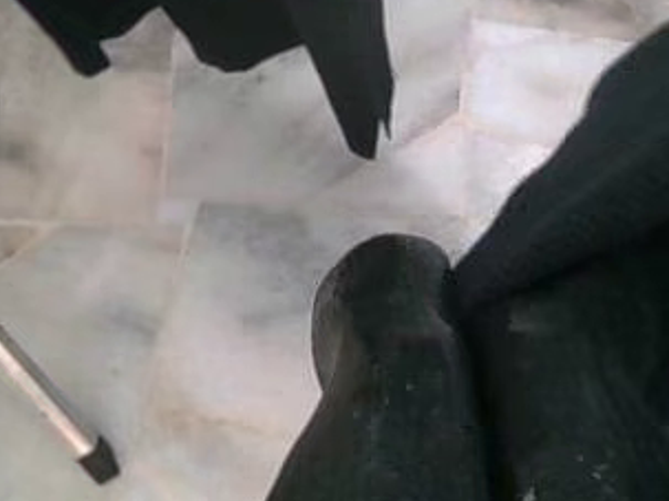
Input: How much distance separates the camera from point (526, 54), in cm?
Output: Seen from the camera, point (526, 54) lies at a depth of 83.1cm.
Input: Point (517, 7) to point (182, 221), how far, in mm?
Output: A straight line from point (517, 7) to point (182, 221) would be 388mm long.
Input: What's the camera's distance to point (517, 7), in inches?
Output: In this image, the depth of point (517, 7) is roughly 33.6in.
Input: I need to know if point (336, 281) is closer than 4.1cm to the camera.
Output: No
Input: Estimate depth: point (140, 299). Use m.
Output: The depth of point (140, 299) is 0.852m.
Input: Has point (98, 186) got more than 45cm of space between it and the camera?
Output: Yes
